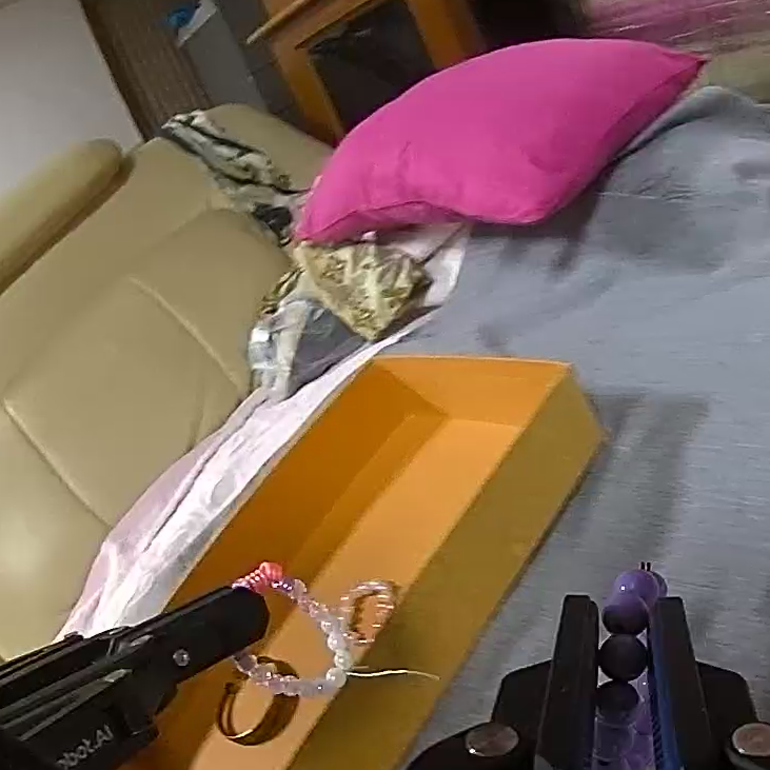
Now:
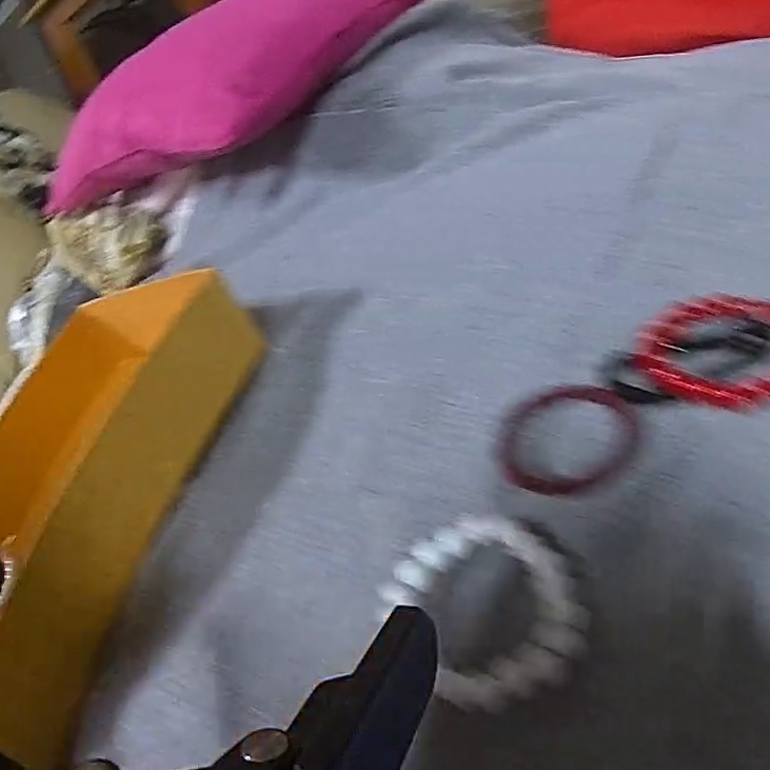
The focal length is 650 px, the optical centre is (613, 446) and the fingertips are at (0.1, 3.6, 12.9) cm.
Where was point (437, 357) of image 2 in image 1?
out of view
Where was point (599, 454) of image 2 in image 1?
out of view
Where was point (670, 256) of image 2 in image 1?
out of view
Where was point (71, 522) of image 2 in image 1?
[426, 601]
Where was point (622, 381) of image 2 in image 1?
out of view
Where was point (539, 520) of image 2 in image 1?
out of view
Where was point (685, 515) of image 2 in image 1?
out of view
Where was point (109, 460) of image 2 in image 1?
[468, 544]
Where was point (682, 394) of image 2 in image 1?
out of view
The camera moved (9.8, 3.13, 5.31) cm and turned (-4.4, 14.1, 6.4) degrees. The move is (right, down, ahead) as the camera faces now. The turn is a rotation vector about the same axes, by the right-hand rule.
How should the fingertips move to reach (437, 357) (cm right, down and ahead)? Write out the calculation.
Match in image 1: out of view, so can't triangulate
Estimated depth ≈ 29.3 cm
Right of the camera ≈ -8.2 cm
Down from the camera ≈ -4.1 cm
Offset = (right, down, depth) - fingertips = (-8.2, -4.1, 29.3) - (0.1, 3.6, 12.9) = (-8.3, -7.7, 16.4) cm
Between the fingers? no
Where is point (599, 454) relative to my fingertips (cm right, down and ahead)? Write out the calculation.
Match in image 1: out of view, so can't triangulate
Estimated depth ≈ 23.2 cm
Right of the camera = (x - centre x) × depth / focal length = (599 - 613) × 23.2 / 650 = -0.5 cm
Down from the camera = (y - centre y) × depth / focal length = (454 - 446) × 23.2 / 650 = 0.3 cm
Offset = (right, down, depth) - fingertips = (-0.5, 0.3, 23.2) - (0.1, 3.6, 12.9) = (-0.6, -3.3, 10.3) cm
Between the fingers? no
